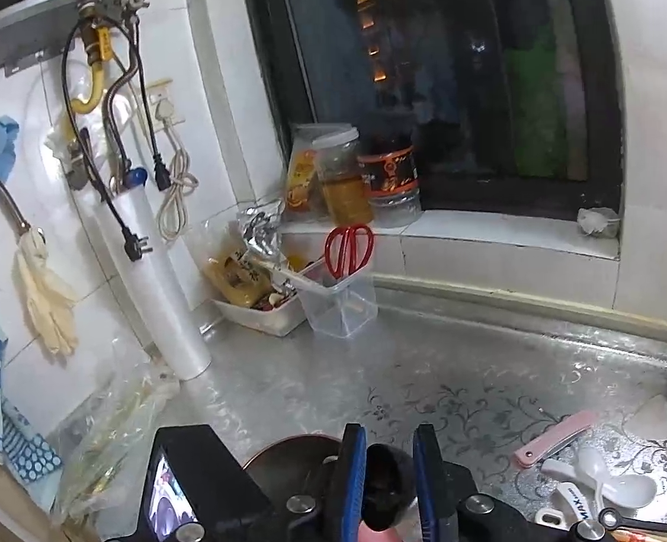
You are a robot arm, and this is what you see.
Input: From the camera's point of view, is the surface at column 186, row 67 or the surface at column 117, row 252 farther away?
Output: The surface at column 186, row 67 is further away.
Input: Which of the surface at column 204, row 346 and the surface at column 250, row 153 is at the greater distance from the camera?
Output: The farther one is the surface at column 250, row 153.
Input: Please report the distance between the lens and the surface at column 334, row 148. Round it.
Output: Estimated at 0.53 m.
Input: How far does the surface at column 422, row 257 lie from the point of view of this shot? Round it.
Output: Looks like 0.50 m.
